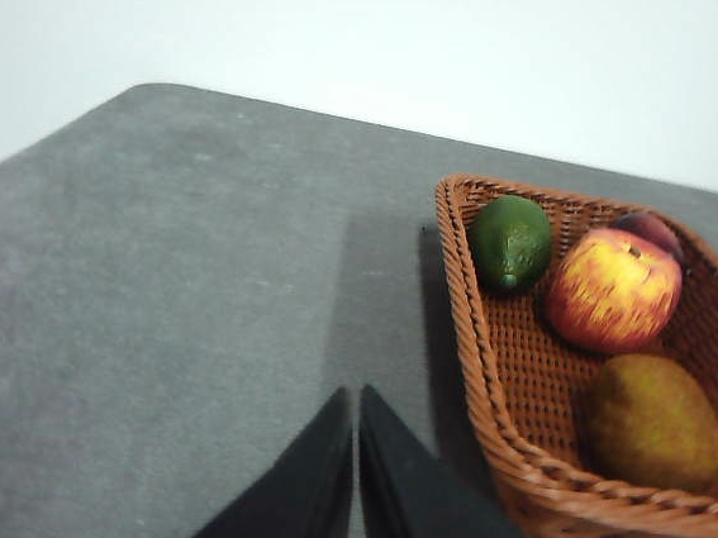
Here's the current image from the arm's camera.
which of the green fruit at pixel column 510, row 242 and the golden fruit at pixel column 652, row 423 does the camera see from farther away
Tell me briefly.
Looks like the green fruit.

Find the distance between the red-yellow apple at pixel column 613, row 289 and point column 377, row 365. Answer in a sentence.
It comes to 5.4 inches.

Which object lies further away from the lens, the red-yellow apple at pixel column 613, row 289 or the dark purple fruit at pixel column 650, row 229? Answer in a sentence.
I think the dark purple fruit.

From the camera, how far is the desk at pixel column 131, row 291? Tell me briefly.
13.5 inches from the camera.

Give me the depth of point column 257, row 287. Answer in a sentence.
Point column 257, row 287 sits about 14.6 inches away.

